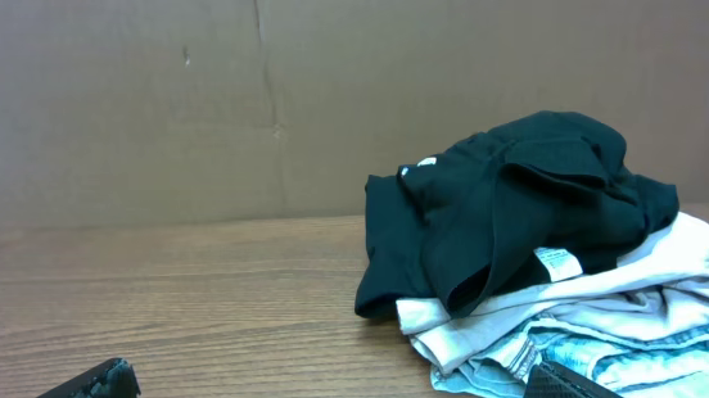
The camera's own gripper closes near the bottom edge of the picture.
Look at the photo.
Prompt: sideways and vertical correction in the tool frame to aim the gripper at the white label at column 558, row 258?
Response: Right 17.2 cm; down 8.1 cm.

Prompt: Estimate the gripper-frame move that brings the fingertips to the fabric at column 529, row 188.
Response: Right 14.1 cm; down 2.5 cm; forward 21.1 cm.

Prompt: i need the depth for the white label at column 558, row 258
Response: 31.6 cm.

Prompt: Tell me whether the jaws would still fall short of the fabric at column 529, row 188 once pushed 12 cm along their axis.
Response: Yes.

